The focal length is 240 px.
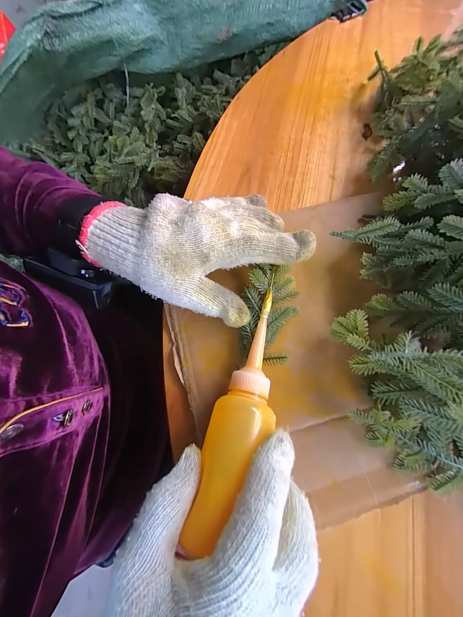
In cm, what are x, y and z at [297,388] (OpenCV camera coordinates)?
(5.6, 6.7, 19.9)

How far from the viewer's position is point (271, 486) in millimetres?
118

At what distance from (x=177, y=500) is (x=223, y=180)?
0.981ft

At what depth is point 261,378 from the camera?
0.17 metres

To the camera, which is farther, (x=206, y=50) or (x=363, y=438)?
(x=206, y=50)

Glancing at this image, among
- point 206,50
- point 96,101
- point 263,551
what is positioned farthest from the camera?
point 96,101

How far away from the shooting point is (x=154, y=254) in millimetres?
176

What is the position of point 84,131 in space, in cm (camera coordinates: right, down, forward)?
(-30.1, -36.2, 48.5)

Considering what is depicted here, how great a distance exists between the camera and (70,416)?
17.6 centimetres

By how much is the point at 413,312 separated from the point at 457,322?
0.03 m

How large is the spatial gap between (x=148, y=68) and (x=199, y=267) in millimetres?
542

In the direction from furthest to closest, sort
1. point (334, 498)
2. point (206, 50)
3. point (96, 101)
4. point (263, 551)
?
point (96, 101), point (206, 50), point (334, 498), point (263, 551)

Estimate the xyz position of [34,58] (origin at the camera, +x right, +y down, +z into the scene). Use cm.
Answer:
(-32.8, -41.6, 39.4)

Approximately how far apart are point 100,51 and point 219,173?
382mm

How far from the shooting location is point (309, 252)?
190 millimetres

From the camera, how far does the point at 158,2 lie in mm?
398

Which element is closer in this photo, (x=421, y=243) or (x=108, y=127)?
(x=421, y=243)

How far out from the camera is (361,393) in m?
0.20

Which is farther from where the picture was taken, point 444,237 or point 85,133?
point 85,133

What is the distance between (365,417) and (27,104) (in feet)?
2.41

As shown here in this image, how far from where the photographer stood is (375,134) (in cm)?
30.0

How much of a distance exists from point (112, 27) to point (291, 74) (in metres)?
0.32

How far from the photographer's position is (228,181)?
282 millimetres
